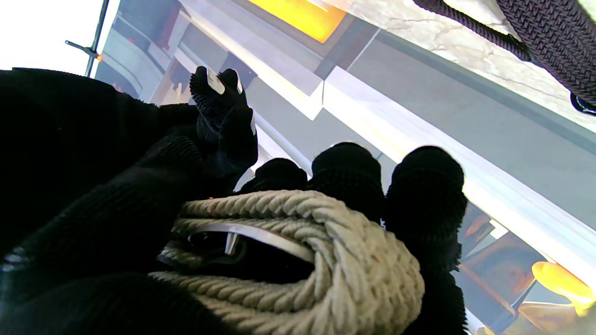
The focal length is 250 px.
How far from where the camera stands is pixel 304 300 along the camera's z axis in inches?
2.50

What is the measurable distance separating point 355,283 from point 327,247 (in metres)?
0.011

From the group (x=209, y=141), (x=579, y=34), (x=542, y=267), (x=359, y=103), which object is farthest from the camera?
(x=359, y=103)

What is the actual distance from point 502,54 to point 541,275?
245 millimetres

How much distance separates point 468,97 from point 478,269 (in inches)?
8.75

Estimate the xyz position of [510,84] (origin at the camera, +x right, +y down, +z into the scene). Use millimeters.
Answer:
(266, -111, 306)

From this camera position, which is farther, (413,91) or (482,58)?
(413,91)

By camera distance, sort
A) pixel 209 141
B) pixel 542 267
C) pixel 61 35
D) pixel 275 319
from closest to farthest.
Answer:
1. pixel 275 319
2. pixel 209 141
3. pixel 542 267
4. pixel 61 35

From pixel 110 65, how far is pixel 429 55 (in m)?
0.963

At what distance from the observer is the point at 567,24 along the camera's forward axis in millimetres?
155

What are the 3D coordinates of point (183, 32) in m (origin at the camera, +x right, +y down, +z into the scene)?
(-0.287, -0.383, 0.676)

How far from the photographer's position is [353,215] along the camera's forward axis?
0.070 m

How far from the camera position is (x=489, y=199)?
1.030 ft

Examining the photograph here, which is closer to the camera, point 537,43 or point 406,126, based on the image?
point 537,43

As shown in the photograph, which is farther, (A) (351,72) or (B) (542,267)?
(A) (351,72)

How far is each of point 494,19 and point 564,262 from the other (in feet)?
0.874

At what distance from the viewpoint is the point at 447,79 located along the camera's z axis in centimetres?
35.8

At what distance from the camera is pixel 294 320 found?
61 mm

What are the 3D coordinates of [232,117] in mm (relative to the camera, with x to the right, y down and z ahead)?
(-28, -28, 123)

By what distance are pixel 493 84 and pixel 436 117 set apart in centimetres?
7.6

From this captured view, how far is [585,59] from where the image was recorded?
0.166m

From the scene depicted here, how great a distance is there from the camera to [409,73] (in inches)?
15.14

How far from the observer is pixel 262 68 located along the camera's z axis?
0.525m
